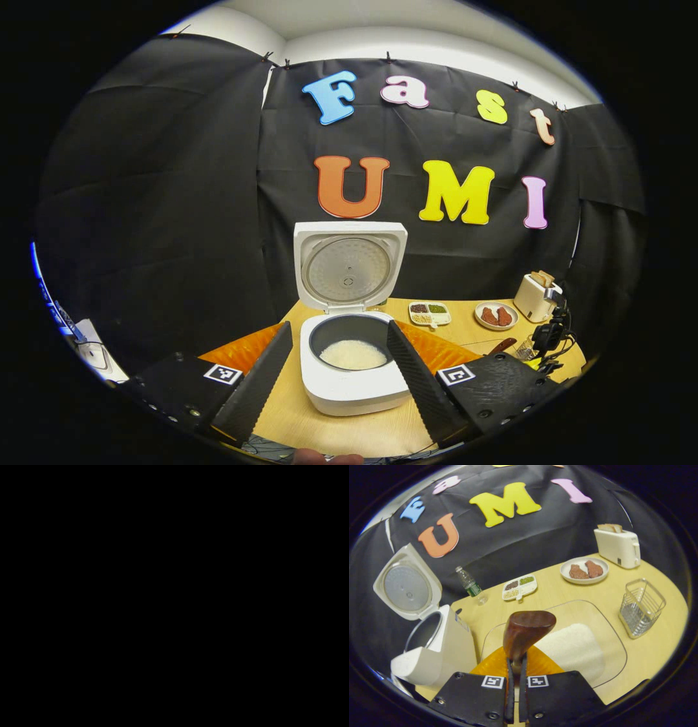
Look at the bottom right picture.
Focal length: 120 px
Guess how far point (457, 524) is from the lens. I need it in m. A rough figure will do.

0.50

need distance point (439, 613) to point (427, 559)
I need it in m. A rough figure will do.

0.64

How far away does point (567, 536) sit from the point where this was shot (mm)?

586

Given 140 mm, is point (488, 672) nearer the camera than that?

yes

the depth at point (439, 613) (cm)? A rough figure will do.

25

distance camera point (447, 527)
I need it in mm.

497

